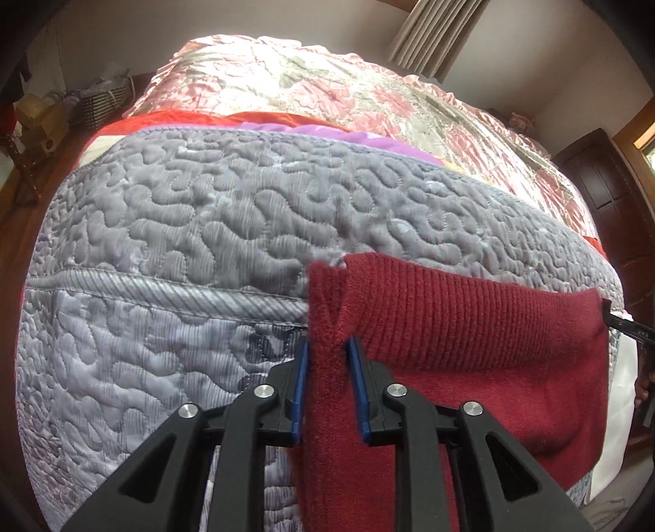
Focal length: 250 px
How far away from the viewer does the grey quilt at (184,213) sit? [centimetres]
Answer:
Somewhere near 13.6 centimetres.
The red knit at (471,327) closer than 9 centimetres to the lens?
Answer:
no
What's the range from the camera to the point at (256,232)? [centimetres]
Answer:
Close to 14.4 centimetres.
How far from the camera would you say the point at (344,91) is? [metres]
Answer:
Looks like 0.596 metres.
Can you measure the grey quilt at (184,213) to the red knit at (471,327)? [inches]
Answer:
Just about 7.8 inches.
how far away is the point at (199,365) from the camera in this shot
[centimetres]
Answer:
Roughly 12.1 centimetres.
